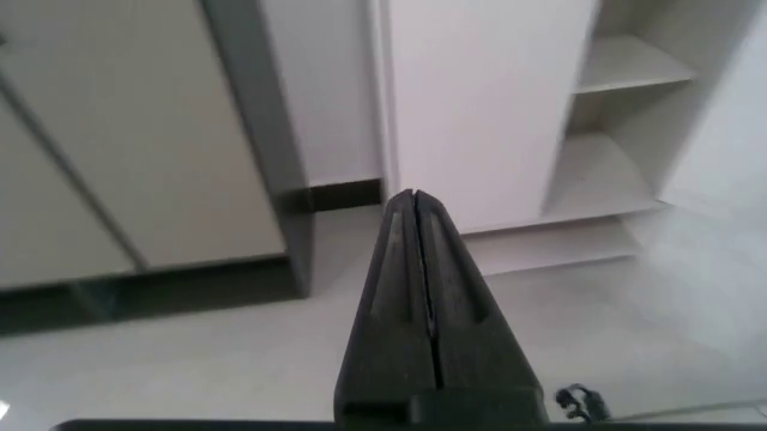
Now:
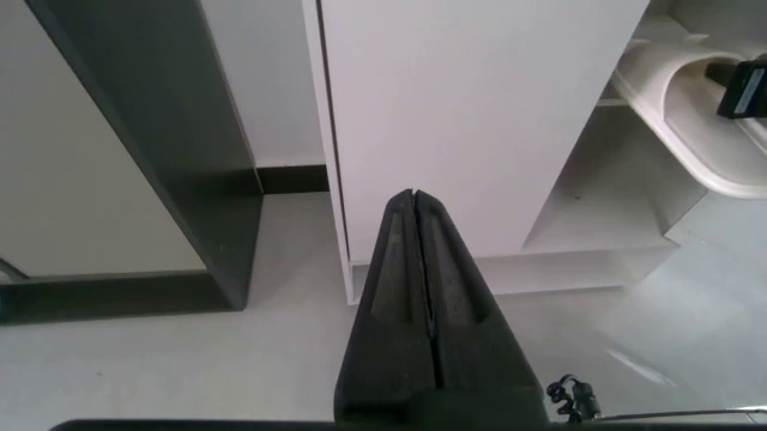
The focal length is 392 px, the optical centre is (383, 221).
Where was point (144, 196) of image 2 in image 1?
[251, 182]
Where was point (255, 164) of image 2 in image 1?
[309, 184]
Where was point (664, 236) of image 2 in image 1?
[658, 199]
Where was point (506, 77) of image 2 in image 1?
[508, 65]
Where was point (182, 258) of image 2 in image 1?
[268, 241]
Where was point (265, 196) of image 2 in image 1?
[316, 213]
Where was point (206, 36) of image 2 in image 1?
[279, 79]
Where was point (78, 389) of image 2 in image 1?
[178, 367]
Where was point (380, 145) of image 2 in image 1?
[424, 125]
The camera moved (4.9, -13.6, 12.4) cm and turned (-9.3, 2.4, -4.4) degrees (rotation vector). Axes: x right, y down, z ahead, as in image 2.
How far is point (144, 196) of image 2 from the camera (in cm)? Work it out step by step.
Match in image 1: (251, 182)
Lens distortion: small
With the camera's turn undone = (251, 182) rotated by (9.3, -2.4, 4.4) degrees = (234, 104)
Disparity in y = 104 − 196 = -92 px
Pixels from centre = 104 − 221 = -117 px
Depth = (focal length × move down − pixels from centre × move ahead) ÷ disparity = (392 × (-13.6) − (-117) × 12.4) ÷ (-92) = (-5331.2 − (-1450.8)) ÷ (-92) = -3880.4 ÷ (-92) = 42.2 cm
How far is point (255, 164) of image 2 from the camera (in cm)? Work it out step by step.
Match in image 1: (309, 184)
Lens distortion: small
With the camera's turn undone = (309, 184) rotated by (9.3, -2.4, 4.4) degrees = (295, 111)
Disparity in y = 111 − 164 = -53 px
Pixels from centre = 111 − 221 = -110 px
Depth = (focal length × move down − pixels from centre × move ahead) ÷ disparity = (392 × (-13.6) − (-110) × 12.4) ÷ (-53) = (-5331.2 − (-1364)) ÷ (-53) = -3967.2 ÷ (-53) = 74.9 cm
